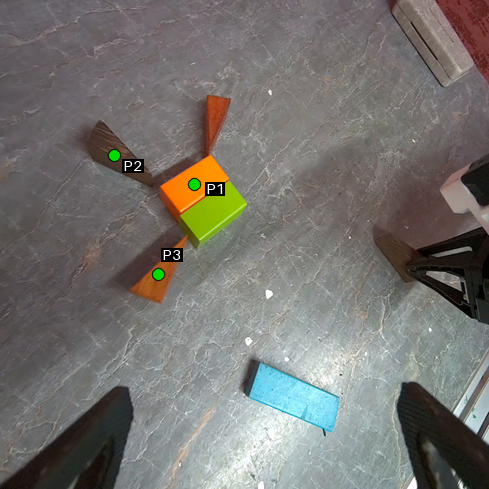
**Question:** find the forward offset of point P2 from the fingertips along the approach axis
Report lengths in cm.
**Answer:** Approx. 18.8 centimetres

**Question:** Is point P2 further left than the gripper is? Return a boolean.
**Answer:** True

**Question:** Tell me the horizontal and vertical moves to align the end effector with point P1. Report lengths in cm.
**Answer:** Left by 6.7 centimetres; up by 1.6 centimetres

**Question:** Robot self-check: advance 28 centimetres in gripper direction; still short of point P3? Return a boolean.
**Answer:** False

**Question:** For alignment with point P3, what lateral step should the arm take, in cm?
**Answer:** Left by 9.0 centimetres

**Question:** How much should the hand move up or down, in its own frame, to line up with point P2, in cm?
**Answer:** Up by 4.3 centimetres

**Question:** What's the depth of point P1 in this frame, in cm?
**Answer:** Approx. 26.1 centimetres

